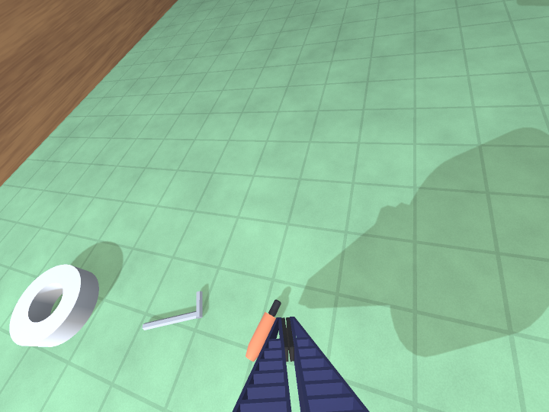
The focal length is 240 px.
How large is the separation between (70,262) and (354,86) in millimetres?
364

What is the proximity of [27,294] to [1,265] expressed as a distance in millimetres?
103

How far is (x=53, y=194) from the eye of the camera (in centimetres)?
32.0

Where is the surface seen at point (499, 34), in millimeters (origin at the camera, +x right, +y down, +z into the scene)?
(253, -192, 275)

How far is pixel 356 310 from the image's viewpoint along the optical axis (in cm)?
16.7

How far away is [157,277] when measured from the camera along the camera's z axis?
21.8 centimetres

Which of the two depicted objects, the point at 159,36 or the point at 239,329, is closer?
the point at 239,329

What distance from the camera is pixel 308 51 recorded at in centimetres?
35.3

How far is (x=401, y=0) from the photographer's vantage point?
36.5 centimetres

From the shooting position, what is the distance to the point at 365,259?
0.600 feet

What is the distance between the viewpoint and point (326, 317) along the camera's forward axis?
169 millimetres

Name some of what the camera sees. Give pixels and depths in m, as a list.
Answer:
- hex key [178, 317]: 0.189 m
- plug [262, 332]: 0.164 m

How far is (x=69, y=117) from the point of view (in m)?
0.426

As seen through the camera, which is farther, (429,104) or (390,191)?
(429,104)

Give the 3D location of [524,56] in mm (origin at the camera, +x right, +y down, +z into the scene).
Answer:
(255, -153, 250)

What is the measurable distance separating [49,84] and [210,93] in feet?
1.119

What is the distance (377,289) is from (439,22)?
355 mm

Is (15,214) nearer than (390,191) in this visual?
No
